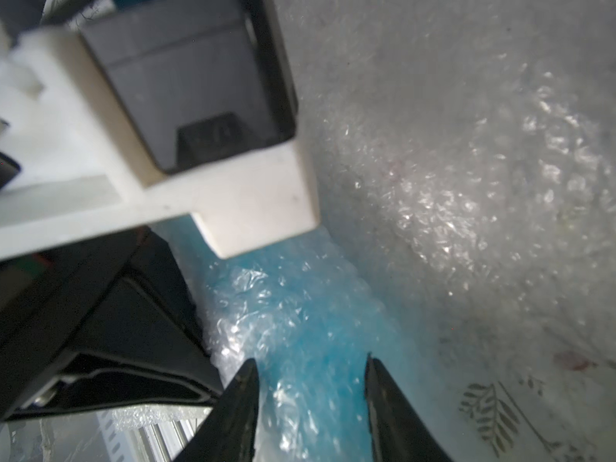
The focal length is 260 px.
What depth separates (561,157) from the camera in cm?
10.2

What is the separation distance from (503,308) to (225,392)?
0.115 meters

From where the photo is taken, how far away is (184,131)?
0.050 meters

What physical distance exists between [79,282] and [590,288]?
0.182m

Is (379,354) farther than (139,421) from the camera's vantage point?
No

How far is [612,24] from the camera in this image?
95 millimetres

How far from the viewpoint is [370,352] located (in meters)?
0.122

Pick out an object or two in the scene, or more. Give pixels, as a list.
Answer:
- blue wine bottle (310, 319)

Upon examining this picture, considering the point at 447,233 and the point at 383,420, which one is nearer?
the point at 383,420

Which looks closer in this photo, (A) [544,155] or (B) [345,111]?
(A) [544,155]

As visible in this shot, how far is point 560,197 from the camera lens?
10.2cm

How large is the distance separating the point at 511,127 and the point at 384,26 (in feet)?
0.271

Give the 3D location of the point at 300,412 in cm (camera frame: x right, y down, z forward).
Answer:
(-0.3, 6.3, 9.8)

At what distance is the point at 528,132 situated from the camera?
107 mm

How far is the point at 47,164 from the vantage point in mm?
63

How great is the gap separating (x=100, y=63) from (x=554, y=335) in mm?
162

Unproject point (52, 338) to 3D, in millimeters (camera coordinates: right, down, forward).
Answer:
(-68, 27, 72)

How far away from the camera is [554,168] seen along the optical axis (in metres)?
0.103
